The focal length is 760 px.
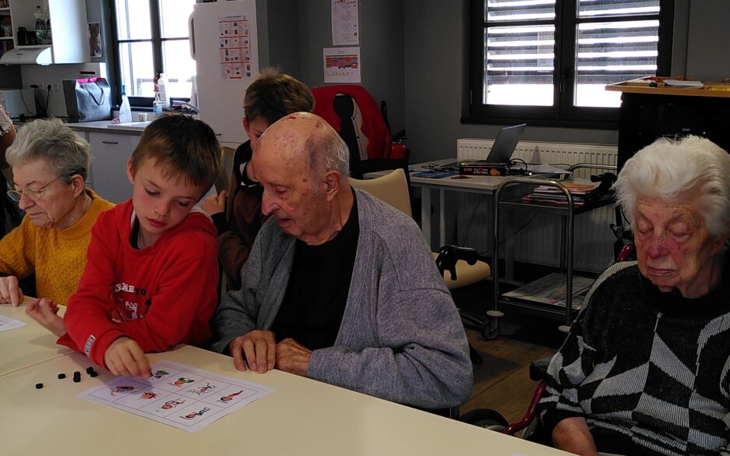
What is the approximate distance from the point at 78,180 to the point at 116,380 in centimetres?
81

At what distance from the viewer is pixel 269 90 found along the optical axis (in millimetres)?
2653

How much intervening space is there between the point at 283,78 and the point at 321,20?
2726 millimetres

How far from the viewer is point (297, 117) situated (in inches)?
66.5

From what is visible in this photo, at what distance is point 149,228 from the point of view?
1.79 m

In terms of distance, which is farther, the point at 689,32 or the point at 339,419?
the point at 689,32

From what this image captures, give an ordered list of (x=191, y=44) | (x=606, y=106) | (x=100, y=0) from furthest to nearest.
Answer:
(x=100, y=0)
(x=191, y=44)
(x=606, y=106)

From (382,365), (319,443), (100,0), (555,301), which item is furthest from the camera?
(100,0)

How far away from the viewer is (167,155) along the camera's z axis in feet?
5.72

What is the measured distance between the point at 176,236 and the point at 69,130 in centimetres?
72

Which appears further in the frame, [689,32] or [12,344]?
[689,32]

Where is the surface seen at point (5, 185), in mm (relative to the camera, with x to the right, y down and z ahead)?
(-1314, -157, 2784)

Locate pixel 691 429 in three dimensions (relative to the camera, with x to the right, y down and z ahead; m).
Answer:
(0.66, 0.41, 1.53)

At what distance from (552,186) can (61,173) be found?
2465 millimetres

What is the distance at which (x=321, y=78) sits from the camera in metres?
5.33

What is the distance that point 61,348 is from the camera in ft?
5.99

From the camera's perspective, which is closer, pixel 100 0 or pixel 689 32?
pixel 689 32

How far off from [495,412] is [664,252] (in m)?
0.59

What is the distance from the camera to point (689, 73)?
13.3ft

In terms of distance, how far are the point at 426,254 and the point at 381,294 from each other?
142 mm

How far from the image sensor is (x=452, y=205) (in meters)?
5.27

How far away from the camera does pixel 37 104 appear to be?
302 inches

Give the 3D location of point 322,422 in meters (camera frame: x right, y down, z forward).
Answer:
(-0.08, 0.35, 1.38)
